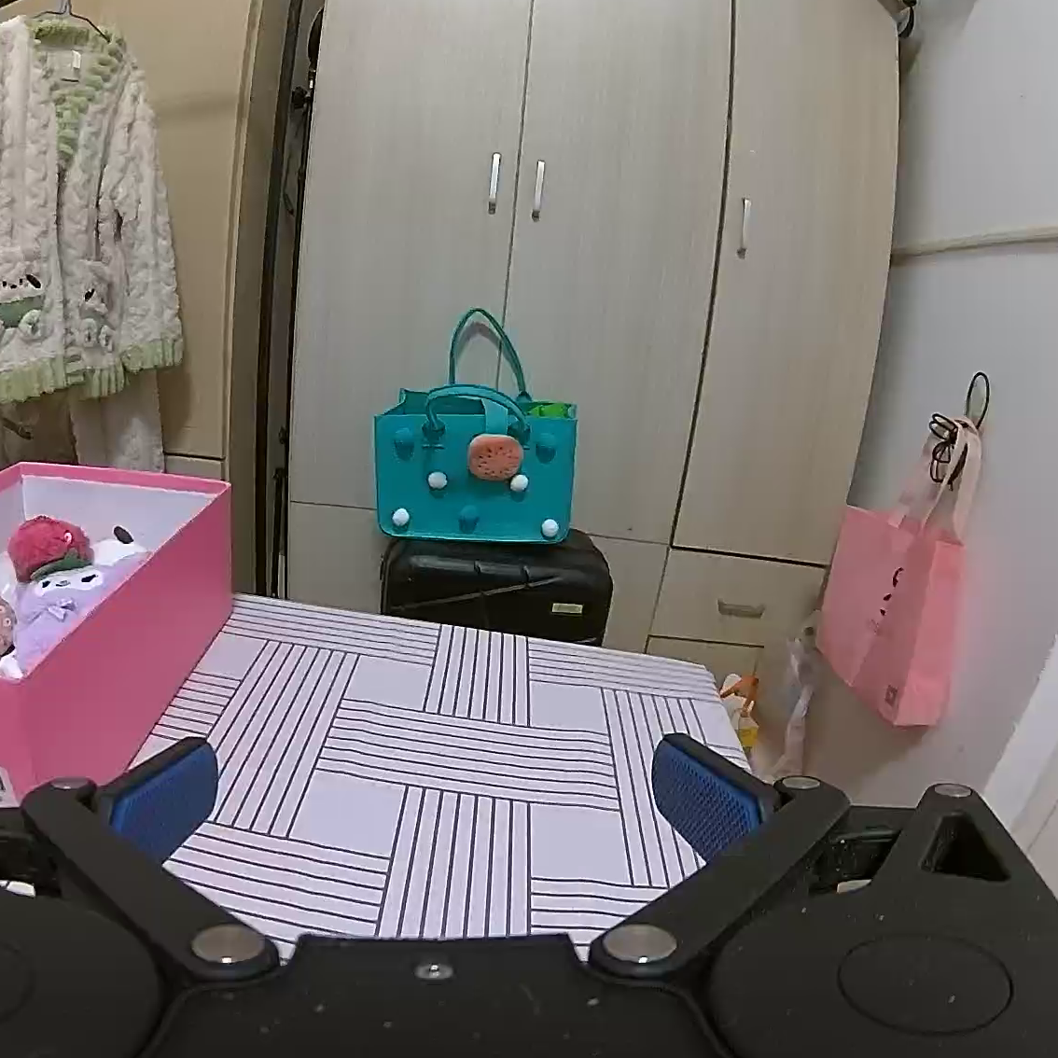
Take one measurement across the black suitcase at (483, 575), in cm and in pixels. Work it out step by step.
Actual size ≈ 35.1 cm
Endpoints: (381, 563), (613, 591)
Size in the image = √((613 − 381)² + (591 − 563)²) = 234 px
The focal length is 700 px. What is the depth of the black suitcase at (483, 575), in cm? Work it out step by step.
Depth = focal length × actual size ÷ size in the image = 700 × 35.1 ÷ 234 = 105.0 cm
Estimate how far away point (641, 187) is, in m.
0.957
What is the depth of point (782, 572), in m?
1.209
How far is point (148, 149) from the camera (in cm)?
94.9
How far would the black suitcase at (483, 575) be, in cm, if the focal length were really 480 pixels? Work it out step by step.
Depth = focal length × actual size ÷ size in the image = 480 × 35.1 ÷ 234 = 72.0 cm
